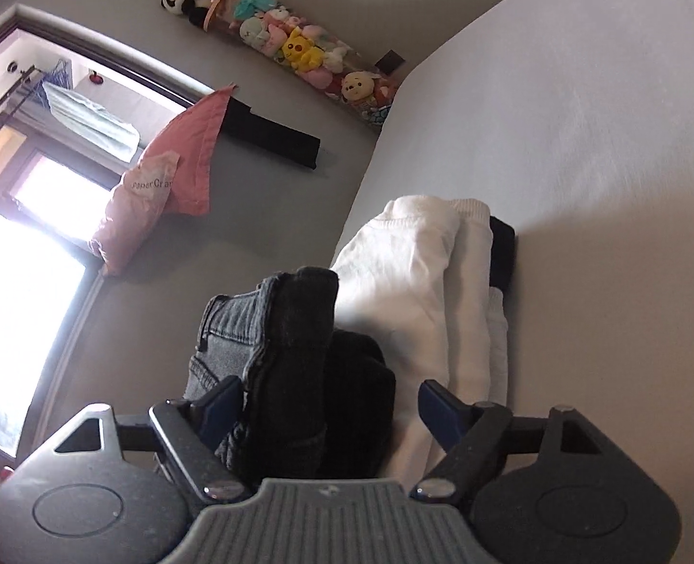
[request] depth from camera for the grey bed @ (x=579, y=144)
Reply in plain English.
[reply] The depth of the grey bed @ (x=579, y=144) is 24.2 centimetres.
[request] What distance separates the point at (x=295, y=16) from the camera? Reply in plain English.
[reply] In camera coordinates, the point at (x=295, y=16) has a depth of 129.3 centimetres.
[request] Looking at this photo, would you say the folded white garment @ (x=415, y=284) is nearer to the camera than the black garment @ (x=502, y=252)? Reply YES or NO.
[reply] YES
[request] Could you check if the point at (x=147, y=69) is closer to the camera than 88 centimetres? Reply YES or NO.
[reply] NO
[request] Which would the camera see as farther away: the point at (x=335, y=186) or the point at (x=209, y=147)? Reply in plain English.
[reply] Of the point at (x=335, y=186) and the point at (x=209, y=147), the camera is farther from the point at (x=335, y=186).
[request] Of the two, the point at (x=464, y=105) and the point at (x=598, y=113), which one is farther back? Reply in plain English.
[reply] Of the two, the point at (x=464, y=105) and the point at (x=598, y=113), the farther is the point at (x=464, y=105).
